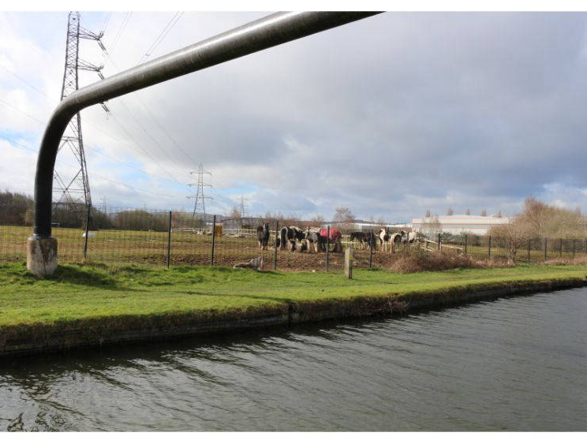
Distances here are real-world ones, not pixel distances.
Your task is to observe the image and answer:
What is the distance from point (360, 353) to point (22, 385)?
5.48m

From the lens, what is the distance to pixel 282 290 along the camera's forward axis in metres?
13.1

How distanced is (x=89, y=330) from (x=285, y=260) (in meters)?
13.2

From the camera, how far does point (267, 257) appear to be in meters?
21.4

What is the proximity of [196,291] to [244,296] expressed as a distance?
1807mm

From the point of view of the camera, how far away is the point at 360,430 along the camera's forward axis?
502 centimetres

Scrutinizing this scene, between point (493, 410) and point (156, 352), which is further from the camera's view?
point (156, 352)

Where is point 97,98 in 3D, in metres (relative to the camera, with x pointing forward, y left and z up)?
(11.42, 5.14, 3.19)

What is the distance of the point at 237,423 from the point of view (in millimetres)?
5117

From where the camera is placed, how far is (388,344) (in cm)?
890

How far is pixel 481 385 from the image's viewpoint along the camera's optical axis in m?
6.66

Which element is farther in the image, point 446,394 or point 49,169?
point 49,169

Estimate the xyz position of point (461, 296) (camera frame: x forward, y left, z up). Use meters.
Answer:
(15.14, -5.82, -2.65)

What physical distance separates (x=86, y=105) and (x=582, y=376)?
12.8m

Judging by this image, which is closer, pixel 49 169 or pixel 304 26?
pixel 304 26

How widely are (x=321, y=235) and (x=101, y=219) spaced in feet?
39.2

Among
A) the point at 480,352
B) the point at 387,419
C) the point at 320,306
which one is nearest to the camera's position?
the point at 387,419

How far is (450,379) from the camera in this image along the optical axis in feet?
22.5

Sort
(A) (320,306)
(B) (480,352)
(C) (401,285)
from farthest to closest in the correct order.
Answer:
(C) (401,285), (A) (320,306), (B) (480,352)

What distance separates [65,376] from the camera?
647 centimetres

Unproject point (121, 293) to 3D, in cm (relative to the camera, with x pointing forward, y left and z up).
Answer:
(1140, 452, -194)

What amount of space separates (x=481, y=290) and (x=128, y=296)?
12445 millimetres

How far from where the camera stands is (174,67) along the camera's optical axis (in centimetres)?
936
